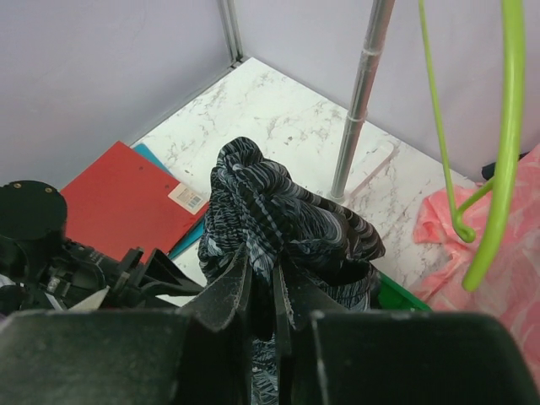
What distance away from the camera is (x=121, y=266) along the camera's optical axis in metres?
0.329

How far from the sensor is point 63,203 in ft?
0.941

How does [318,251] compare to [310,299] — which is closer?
[310,299]

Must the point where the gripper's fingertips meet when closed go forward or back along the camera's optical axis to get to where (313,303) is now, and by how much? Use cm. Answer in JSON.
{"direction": "back", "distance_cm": 6.9}

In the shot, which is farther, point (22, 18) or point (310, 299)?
point (22, 18)

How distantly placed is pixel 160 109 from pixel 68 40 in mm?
283

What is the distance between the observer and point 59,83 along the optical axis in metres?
0.676

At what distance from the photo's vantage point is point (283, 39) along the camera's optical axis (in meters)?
0.799

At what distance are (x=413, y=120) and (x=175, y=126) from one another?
1.815 ft

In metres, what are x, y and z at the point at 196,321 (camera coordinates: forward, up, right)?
(0.035, -0.013, -0.008)

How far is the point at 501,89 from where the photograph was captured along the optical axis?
1.713ft

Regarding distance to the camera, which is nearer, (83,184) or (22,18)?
(22,18)

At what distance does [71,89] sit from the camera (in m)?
0.699

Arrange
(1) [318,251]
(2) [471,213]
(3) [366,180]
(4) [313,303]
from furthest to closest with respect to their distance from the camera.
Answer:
(3) [366,180] → (2) [471,213] → (1) [318,251] → (4) [313,303]

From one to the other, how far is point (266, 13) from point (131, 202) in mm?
541

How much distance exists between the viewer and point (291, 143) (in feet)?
2.500

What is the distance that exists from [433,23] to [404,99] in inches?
6.41

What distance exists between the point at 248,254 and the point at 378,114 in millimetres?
709

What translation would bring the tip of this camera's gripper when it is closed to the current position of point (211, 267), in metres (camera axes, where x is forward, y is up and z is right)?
(0.009, -0.010, -0.025)

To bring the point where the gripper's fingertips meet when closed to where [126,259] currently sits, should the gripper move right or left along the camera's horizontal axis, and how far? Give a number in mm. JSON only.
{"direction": "left", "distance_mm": 147}

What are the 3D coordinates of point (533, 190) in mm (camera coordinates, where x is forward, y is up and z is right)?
(480, 19, 391)

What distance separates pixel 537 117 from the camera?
0.512m

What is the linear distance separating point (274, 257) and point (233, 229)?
3.0 centimetres

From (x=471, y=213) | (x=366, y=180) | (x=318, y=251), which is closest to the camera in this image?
(x=318, y=251)

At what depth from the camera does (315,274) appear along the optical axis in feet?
0.459

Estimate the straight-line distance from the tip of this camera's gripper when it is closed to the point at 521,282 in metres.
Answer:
0.359

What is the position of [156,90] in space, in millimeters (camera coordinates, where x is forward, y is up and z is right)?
(857, 294, -292)
